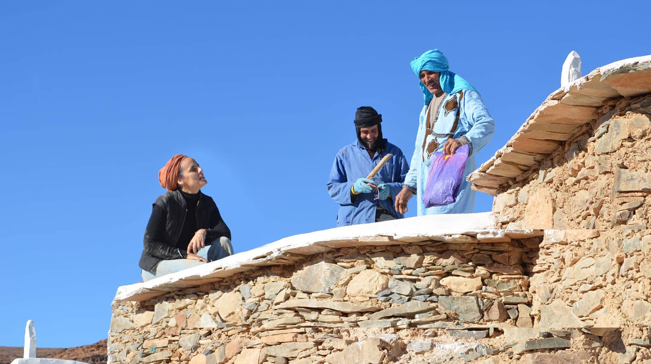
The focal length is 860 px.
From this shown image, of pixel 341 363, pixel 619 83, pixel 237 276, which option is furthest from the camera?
pixel 237 276

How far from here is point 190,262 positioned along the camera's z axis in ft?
29.3

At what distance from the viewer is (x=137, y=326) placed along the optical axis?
8984 millimetres

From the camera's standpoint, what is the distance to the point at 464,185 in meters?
8.26

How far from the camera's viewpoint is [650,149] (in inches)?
230

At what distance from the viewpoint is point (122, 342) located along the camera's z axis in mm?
9117

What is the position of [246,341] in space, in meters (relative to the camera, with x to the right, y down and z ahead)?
(-0.70, 1.41, 7.59)

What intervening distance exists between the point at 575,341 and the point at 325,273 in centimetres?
218

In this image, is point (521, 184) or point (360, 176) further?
point (360, 176)

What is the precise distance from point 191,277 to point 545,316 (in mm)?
3400

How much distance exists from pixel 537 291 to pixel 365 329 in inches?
54.1

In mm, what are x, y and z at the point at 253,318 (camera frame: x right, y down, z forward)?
(-639, 1213, 7680)

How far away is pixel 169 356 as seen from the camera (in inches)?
332

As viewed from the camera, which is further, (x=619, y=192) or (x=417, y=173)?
(x=417, y=173)

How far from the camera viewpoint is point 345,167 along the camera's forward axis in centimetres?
964

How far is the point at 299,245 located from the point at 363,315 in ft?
2.68

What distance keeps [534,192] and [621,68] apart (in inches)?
61.8

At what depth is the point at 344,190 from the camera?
372 inches

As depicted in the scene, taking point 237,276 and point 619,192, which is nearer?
point 619,192

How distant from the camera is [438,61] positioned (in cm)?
868

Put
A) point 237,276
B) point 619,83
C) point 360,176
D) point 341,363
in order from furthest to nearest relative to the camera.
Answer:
point 360,176
point 237,276
point 341,363
point 619,83

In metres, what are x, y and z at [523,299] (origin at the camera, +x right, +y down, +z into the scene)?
(1.55, 0.92, 6.75)

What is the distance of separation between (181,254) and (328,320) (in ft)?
8.50
